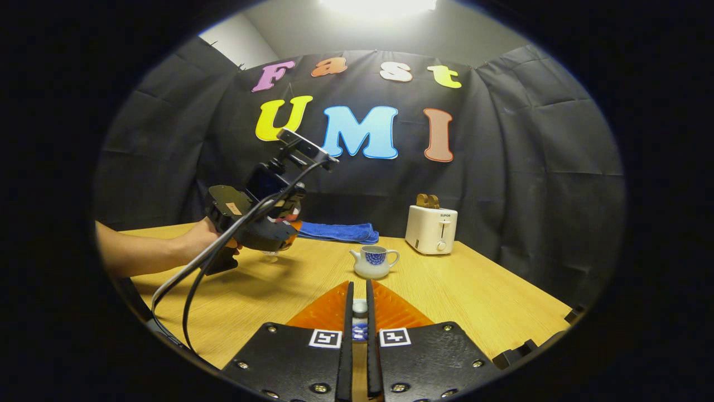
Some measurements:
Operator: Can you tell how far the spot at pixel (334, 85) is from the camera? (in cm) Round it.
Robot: about 73 cm
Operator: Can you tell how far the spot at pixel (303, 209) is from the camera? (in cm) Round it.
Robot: about 79 cm
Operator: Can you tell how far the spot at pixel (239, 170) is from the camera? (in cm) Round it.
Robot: about 75 cm
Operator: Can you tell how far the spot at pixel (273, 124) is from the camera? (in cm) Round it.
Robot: about 74 cm
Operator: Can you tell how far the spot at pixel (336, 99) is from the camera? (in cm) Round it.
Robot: about 73 cm
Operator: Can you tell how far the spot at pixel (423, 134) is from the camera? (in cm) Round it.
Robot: about 72 cm
